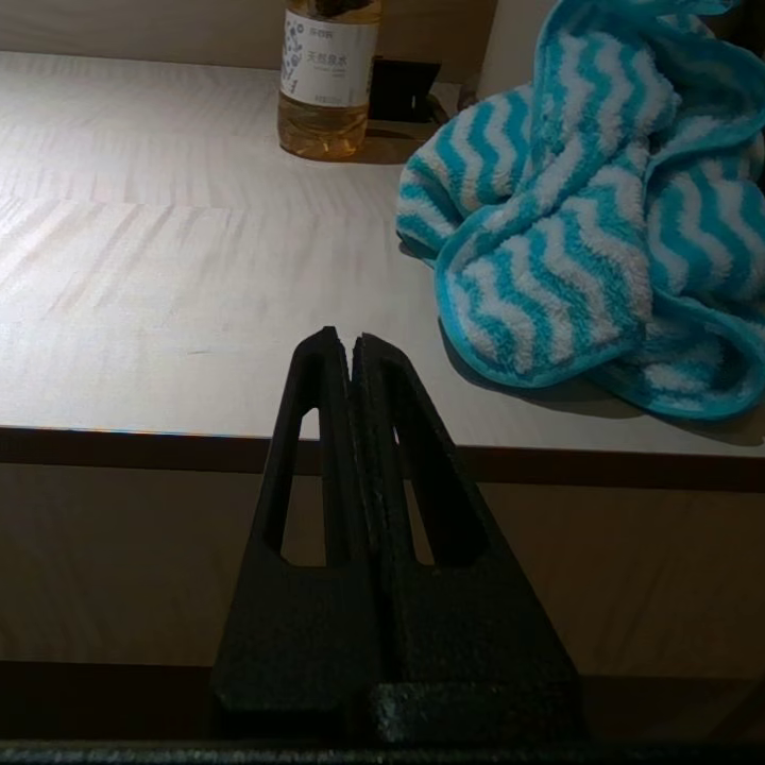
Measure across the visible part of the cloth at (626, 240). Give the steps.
Real size ≈ 19.2 cm
Edges: (536, 48), (710, 419)
Apparent size = sqrt((710 - 536)^2 + (419 - 48)^2) = 410 px
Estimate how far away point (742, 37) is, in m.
0.389
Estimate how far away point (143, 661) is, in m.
0.350
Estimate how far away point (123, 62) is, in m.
0.662
